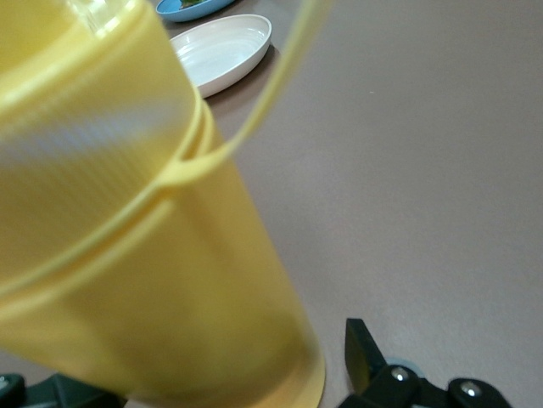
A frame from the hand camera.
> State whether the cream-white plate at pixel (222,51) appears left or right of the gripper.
Left
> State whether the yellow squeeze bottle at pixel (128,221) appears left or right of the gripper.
Left
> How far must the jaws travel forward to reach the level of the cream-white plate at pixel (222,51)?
Approximately 12.1 inches
